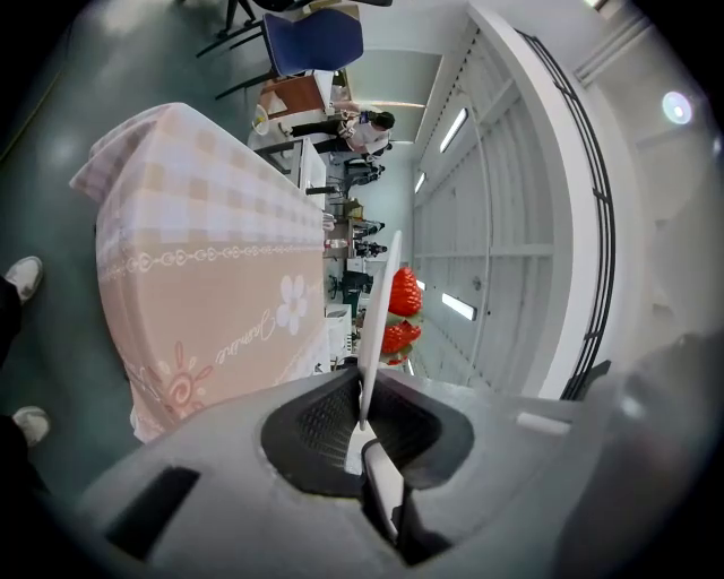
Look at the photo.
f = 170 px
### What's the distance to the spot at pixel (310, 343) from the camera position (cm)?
About 58.9 cm.

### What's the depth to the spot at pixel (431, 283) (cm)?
About 471.5 cm.

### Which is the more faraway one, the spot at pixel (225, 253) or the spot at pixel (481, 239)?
The spot at pixel (481, 239).

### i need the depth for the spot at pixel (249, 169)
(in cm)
About 24.4 cm.

